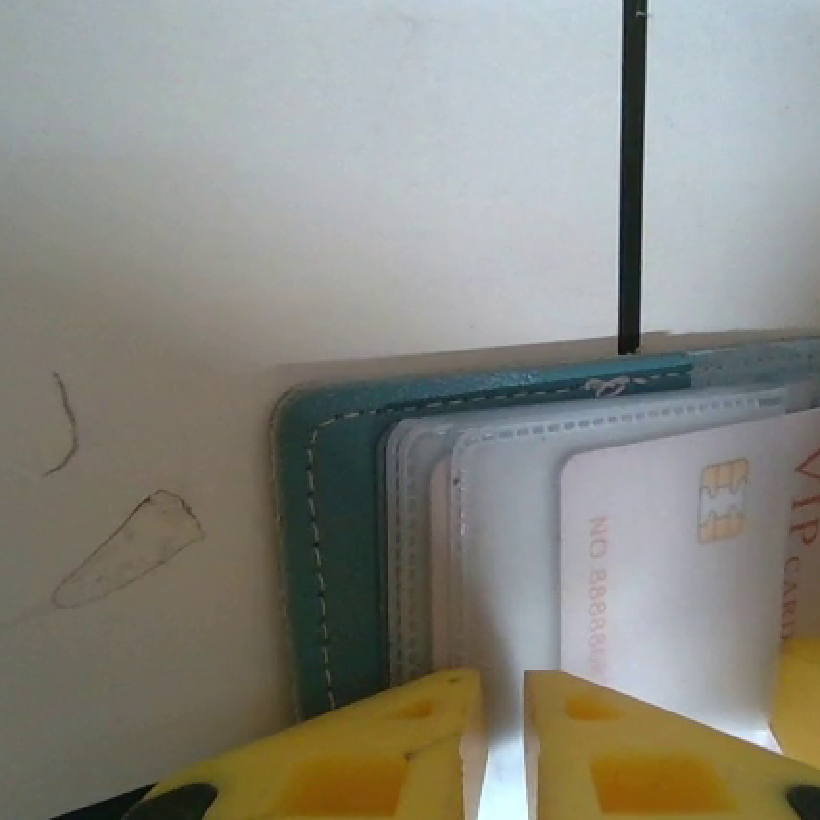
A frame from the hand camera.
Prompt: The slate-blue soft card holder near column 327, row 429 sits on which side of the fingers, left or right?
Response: left

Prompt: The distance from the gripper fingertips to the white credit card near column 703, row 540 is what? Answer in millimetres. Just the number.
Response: 36

